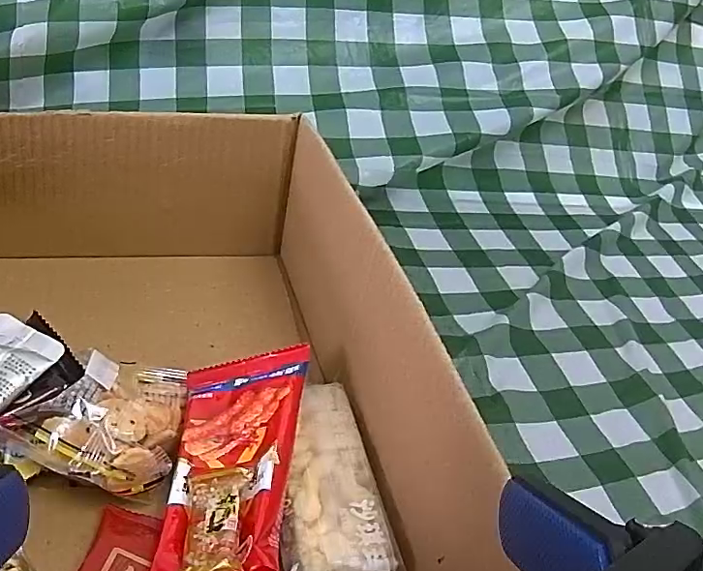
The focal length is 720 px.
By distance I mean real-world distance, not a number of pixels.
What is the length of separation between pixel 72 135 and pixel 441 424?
0.29 metres

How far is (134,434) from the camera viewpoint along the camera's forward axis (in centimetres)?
29.6

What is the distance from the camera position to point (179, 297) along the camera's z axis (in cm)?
44.2

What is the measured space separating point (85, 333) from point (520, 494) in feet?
1.09

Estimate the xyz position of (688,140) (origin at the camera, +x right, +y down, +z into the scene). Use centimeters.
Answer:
(41.1, -17.4, 79.8)

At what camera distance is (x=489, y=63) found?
690mm

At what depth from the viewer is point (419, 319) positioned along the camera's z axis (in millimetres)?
280

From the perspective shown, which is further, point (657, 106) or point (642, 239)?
point (657, 106)

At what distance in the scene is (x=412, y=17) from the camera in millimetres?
688

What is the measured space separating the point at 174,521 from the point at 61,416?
0.07 m

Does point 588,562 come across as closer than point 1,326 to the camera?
Yes

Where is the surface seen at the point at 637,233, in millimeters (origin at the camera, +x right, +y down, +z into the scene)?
(287, -52, 685)

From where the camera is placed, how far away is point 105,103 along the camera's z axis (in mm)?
620

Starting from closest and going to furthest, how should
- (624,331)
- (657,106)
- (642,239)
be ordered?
1. (624,331)
2. (642,239)
3. (657,106)

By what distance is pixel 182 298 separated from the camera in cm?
44.0

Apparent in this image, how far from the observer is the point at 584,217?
69.0 cm

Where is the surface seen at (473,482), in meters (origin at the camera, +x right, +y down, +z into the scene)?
(0.042, 0.065, 0.233)

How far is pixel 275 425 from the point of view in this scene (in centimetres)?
30.9

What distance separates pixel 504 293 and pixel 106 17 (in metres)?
0.41

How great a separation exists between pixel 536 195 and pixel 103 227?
1.425 ft

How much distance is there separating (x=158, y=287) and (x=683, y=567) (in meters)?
0.41

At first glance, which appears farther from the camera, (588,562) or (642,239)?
(642,239)

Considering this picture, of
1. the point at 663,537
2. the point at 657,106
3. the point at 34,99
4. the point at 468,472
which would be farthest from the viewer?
the point at 657,106
